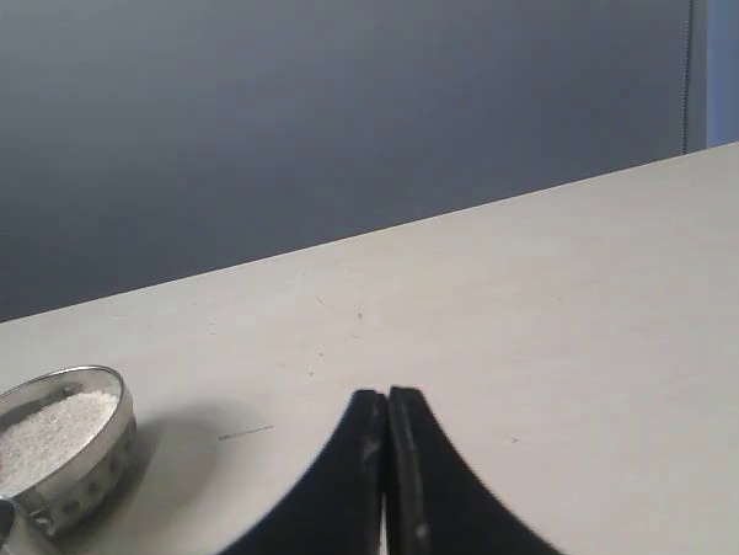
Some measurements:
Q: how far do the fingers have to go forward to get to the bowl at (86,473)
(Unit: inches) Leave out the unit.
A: 8.2
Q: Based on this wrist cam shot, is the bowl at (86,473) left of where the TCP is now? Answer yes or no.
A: Yes
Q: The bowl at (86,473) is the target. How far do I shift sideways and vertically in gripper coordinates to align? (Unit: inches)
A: left 7.3 and down 6.9
